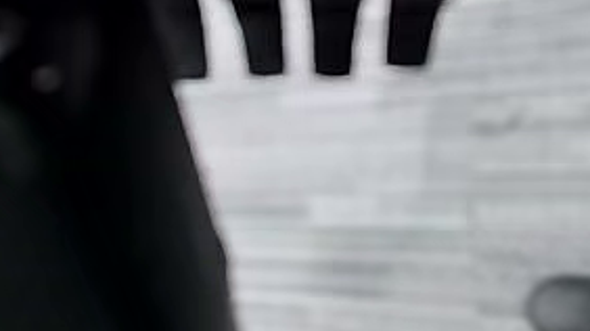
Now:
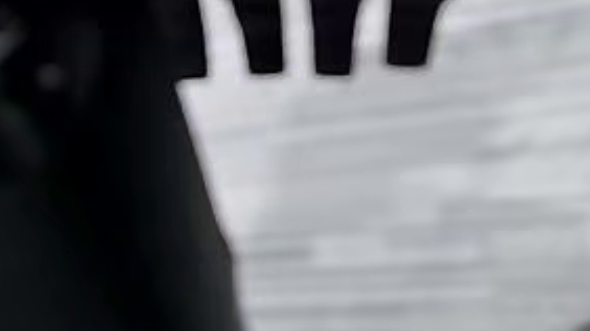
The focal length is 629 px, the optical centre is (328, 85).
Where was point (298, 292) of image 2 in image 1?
[293, 244]
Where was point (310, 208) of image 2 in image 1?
[310, 168]
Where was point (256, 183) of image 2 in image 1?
[263, 141]
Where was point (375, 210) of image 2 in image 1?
[368, 174]
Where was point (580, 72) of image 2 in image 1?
[573, 52]
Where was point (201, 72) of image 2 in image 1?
on the gripper
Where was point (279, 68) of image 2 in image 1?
on the gripper
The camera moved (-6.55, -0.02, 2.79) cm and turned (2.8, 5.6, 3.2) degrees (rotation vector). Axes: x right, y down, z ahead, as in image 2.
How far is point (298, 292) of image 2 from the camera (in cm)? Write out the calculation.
In image 1: (293, 244)
Lens distortion: small
Without the rotation = (293, 244) rotated by (-2.8, -5.6, -3.2) degrees = (240, 282)
Disparity in x = 240 - 298 = -58 px
Pixels from centre = 240 - 328 = -88 px
Depth = (focal length * move right - pixels from centre * move ahead) / disparity = (629 * (-6.55) - (-88) * 2.79) / (-58) = (-4119.95 - (-245.52)) / (-58) = -3874.43 / (-58) = 66.8 cm
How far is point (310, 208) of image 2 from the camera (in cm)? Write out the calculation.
In image 1: (310, 168)
Lens distortion: small
Without the rotation = (310, 168) rotated by (-2.8, -5.6, -3.2) degrees = (253, 203)
Disparity in x = 253 - 310 = -57 px
Pixels from centre = 253 - 328 = -75 px
Depth = (focal length * move right - pixels from centre * move ahead) / disparity = (629 * (-6.55) - (-75) * 2.79) / (-57) = (-4119.95 - (-209.25)) / (-57) = -3910.7 / (-57) = 68.6 cm
